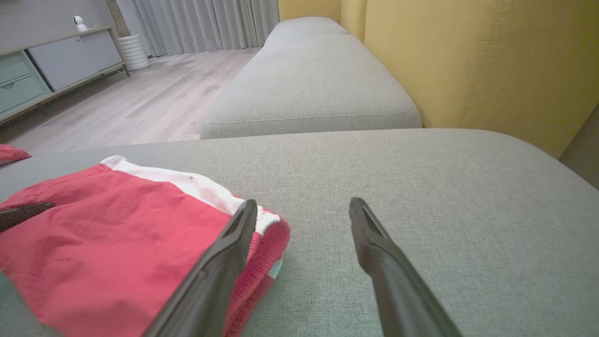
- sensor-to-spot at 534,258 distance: 18.6 centimeters
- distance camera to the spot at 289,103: 55.5 centimeters
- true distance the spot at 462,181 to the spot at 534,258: 10.3 centimeters
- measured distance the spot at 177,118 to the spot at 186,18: 259.4 centimeters
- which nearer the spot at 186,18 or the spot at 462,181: The spot at 462,181
